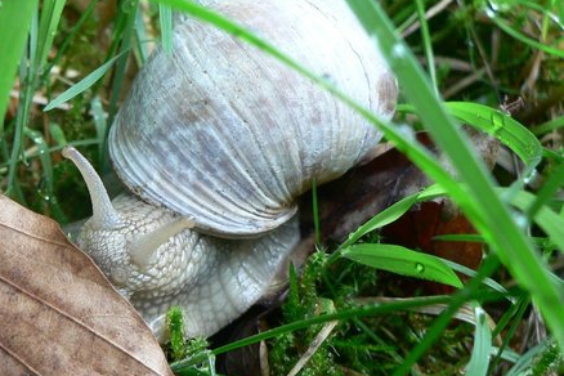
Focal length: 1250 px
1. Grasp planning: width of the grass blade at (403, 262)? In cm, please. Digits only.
0.3
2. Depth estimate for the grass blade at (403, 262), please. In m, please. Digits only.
0.168
